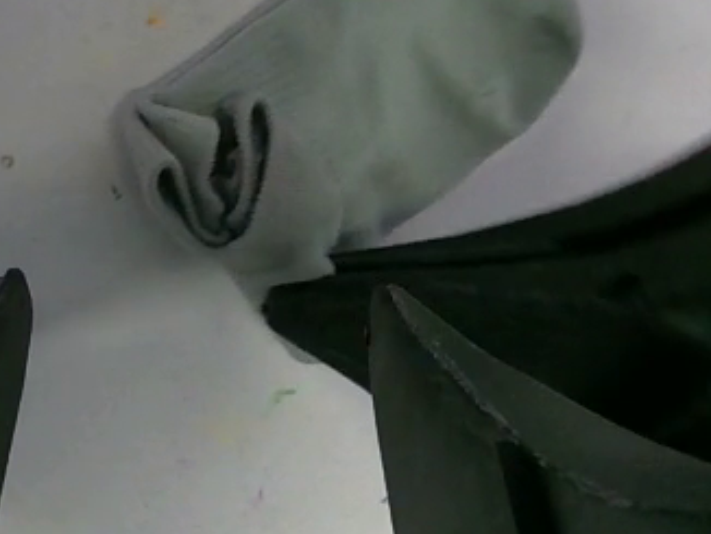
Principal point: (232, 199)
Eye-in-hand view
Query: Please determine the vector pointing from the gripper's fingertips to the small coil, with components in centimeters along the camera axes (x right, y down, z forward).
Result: 0.1, -2.4, 2.8
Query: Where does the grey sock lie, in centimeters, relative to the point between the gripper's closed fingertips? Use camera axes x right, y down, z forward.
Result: 4.6, -4.6, 6.7
